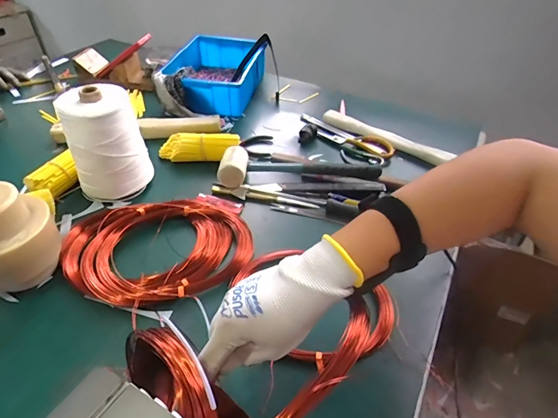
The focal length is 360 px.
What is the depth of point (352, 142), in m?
0.764
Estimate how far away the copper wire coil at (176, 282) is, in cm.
51.6
